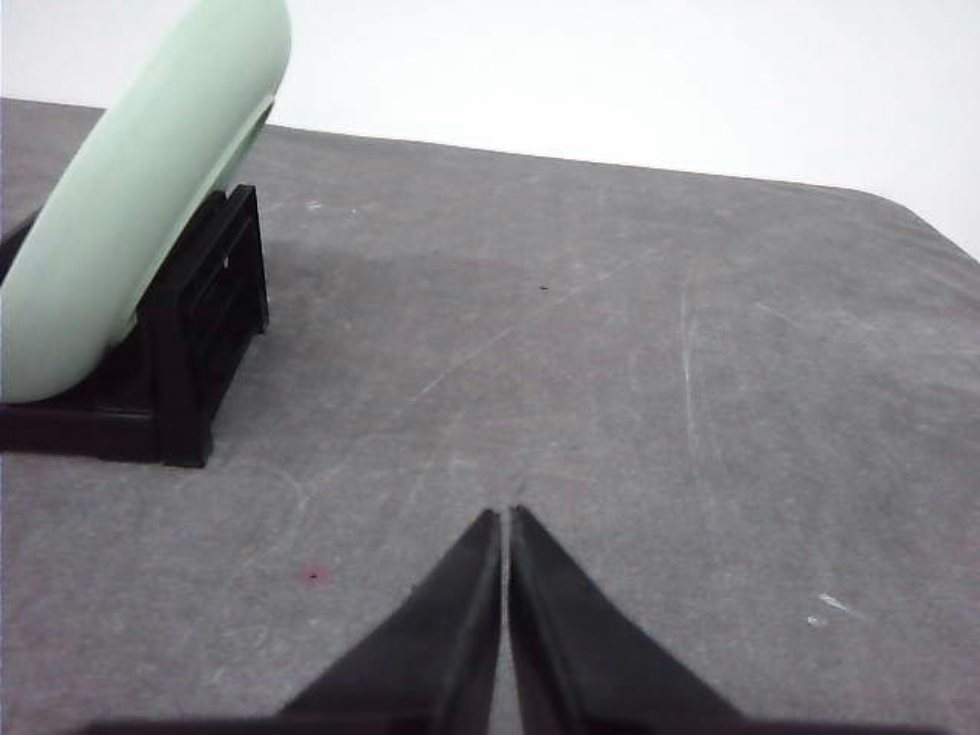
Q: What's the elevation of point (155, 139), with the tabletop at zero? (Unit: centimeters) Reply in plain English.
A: It's 13.8 cm up.
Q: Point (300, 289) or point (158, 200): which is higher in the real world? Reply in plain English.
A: It's point (158, 200).
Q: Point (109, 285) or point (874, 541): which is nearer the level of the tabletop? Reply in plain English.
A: It's point (874, 541).
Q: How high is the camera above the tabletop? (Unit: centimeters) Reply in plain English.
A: The camera is at 20.7 cm.
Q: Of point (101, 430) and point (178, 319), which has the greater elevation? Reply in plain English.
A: It's point (178, 319).
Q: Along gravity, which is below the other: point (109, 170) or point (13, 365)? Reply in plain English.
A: Point (13, 365) is lower.
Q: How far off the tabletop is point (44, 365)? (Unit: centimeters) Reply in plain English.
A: Its height is 6.6 cm.
